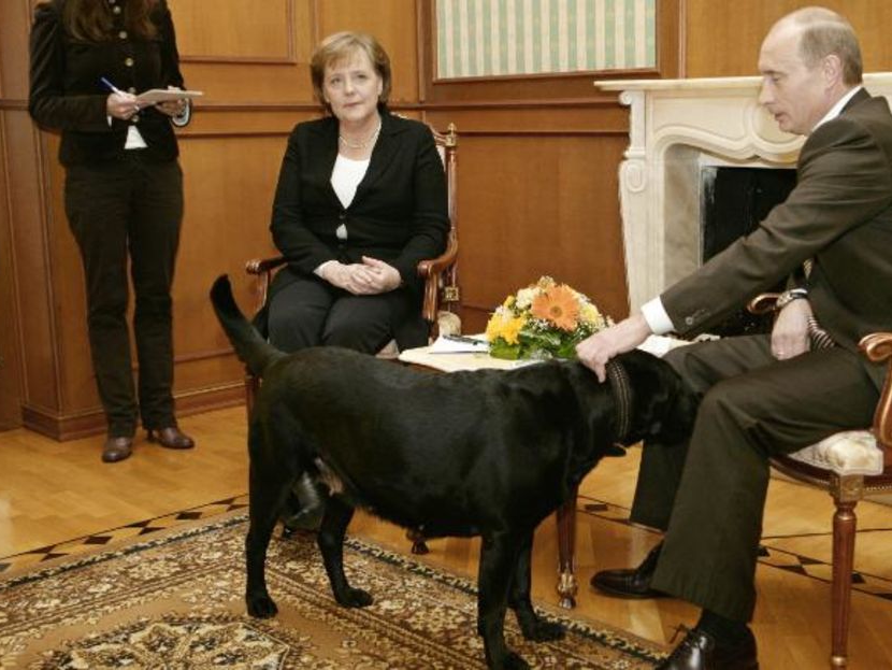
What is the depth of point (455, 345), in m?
3.19
